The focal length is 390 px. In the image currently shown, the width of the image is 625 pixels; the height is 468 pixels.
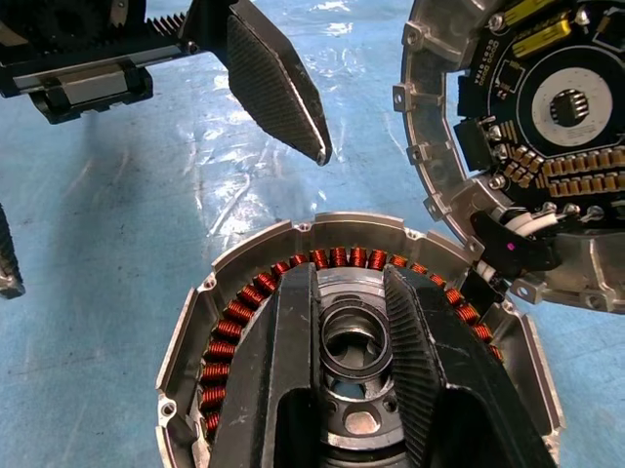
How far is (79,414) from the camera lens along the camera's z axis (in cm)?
11.4

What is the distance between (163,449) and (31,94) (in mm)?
110

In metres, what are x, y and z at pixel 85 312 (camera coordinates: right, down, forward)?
(-0.082, 0.029, 0.139)

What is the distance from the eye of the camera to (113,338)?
131 millimetres

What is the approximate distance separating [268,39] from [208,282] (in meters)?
0.071

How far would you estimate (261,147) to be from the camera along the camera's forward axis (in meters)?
0.204

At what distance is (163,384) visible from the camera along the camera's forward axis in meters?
0.095

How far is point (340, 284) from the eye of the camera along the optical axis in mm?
108

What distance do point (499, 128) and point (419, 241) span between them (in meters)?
0.036

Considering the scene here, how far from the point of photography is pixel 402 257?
0.112 metres

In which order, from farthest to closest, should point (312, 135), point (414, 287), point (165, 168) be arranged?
1. point (165, 168)
2. point (312, 135)
3. point (414, 287)

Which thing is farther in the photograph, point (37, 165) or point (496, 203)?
point (37, 165)

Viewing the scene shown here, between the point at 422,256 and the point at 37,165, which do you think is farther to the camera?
the point at 37,165

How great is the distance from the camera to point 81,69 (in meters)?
0.117

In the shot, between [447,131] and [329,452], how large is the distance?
0.086m

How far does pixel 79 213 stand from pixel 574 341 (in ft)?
0.681

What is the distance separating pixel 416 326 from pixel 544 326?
0.296 feet

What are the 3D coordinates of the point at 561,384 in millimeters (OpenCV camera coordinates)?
(81, 48, 122)

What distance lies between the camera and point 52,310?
5.47 inches

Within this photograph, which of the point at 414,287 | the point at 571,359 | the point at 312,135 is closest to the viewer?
the point at 414,287

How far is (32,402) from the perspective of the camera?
117 mm

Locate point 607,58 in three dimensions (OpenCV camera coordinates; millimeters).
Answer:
(56, -33, 71)

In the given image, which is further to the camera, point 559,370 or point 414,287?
point 559,370
